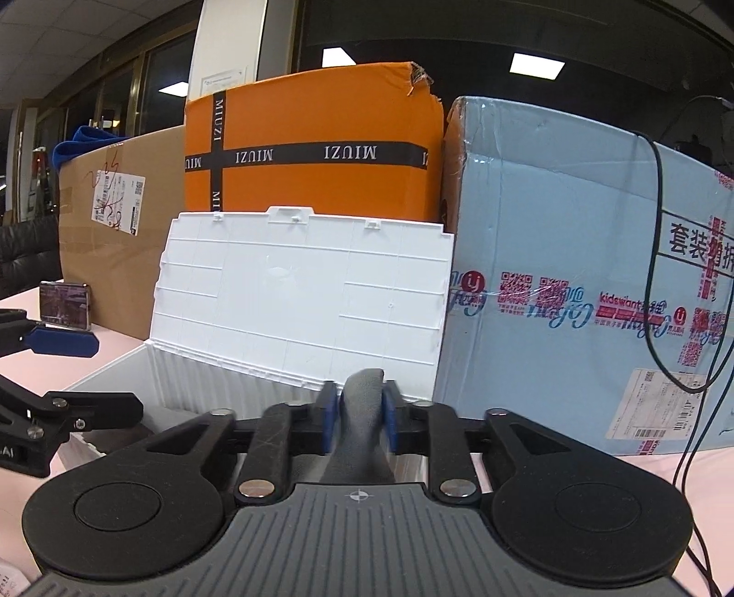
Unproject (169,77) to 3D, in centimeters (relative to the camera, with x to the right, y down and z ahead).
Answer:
(-162.1, -199.0, 214.7)

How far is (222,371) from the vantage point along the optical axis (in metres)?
0.211

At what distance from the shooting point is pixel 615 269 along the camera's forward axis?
0.202 m

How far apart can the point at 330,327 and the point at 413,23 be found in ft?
10.391

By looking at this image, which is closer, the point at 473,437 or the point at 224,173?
the point at 473,437

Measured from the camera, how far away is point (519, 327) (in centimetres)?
23.2

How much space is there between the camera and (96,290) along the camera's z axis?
16.92 inches

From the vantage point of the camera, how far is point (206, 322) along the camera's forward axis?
0.718 feet

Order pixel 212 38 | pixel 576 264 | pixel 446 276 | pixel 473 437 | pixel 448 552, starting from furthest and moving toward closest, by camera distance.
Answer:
pixel 212 38
pixel 576 264
pixel 446 276
pixel 473 437
pixel 448 552

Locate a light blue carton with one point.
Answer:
(574,230)

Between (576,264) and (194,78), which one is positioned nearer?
(576,264)

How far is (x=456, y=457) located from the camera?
0.065 metres

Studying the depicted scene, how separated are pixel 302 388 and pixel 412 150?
0.512ft

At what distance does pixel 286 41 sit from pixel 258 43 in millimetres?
299

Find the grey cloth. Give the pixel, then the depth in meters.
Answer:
(363, 391), 0.130 meters

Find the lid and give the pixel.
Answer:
[298,299]

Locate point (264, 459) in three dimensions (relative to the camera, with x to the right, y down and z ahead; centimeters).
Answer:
(-2.0, 3.3, 6.8)

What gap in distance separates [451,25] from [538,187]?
122.68 inches

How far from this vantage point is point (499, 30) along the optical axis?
206.6cm

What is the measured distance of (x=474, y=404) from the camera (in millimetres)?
257
